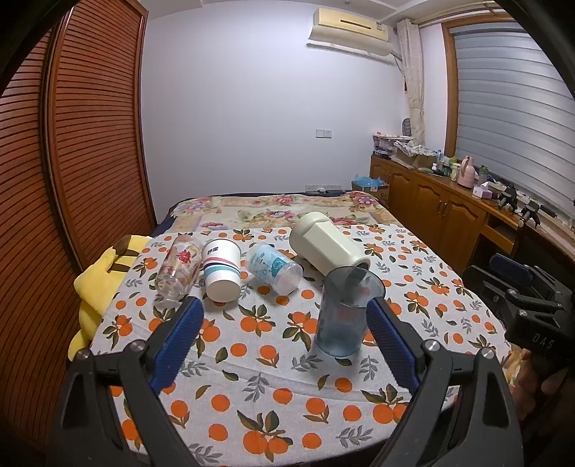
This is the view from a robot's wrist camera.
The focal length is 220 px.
[request] which one is more distant the spot at (x=247, y=384) or the spot at (x=297, y=279)
[reply] the spot at (x=297, y=279)
[request] which one is more distant the spot at (x=450, y=99) or the spot at (x=312, y=361)
[reply] the spot at (x=450, y=99)
[request] which one is more distant the spot at (x=283, y=413) or the spot at (x=435, y=123)
[reply] the spot at (x=435, y=123)
[request] how far the spot at (x=283, y=413) from the spot at (x=363, y=371)
(in cm) Roughly is fine.
[reply] roughly 11 centimetres
[request] Distance from the spot at (x=435, y=123) to the spot at (x=312, y=361), in cm? Roughly is fine.
[reply] roughly 237 centimetres
